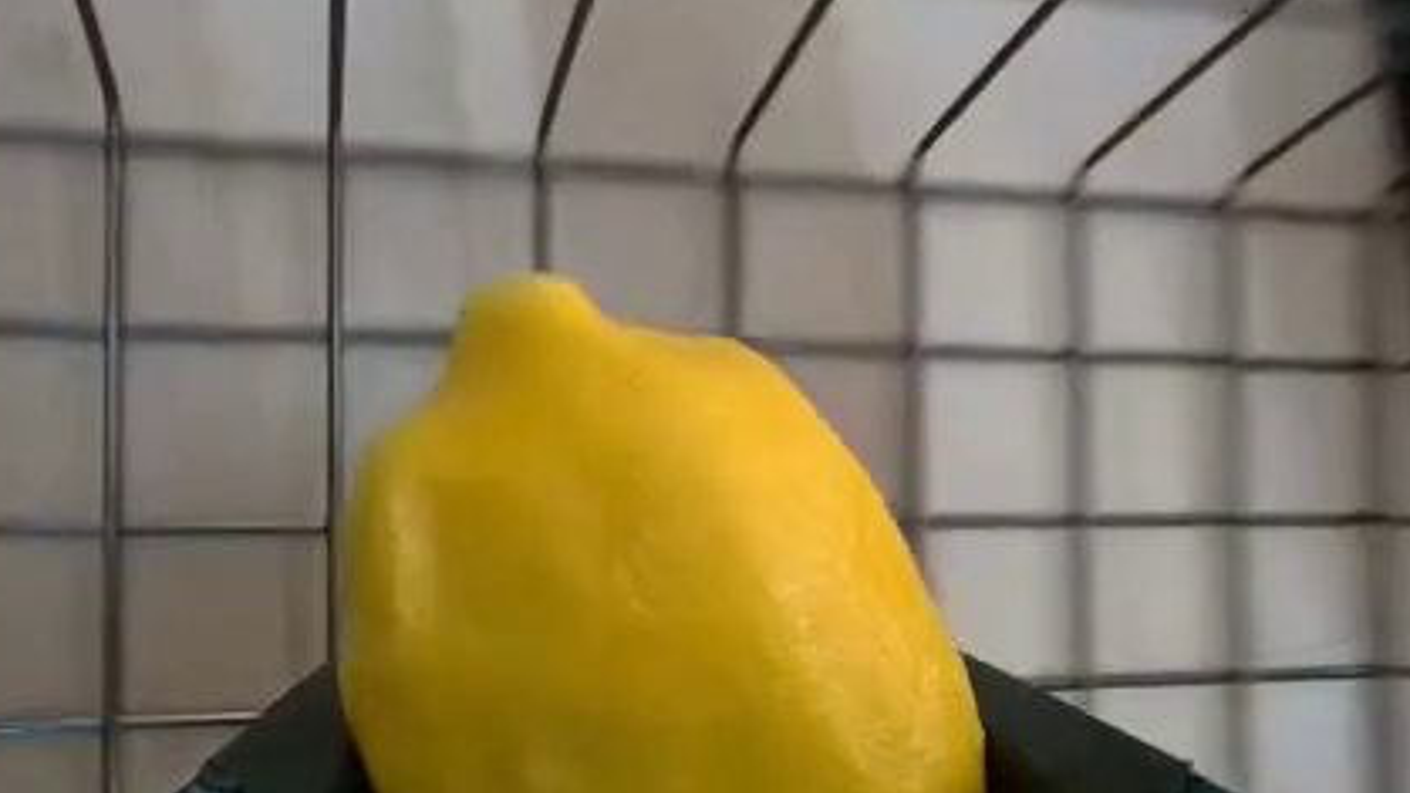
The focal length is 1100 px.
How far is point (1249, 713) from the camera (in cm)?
15.5
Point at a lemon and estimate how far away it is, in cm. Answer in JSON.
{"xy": [662, 700], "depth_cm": 7.4}
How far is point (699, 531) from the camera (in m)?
0.076
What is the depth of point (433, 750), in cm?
7.9
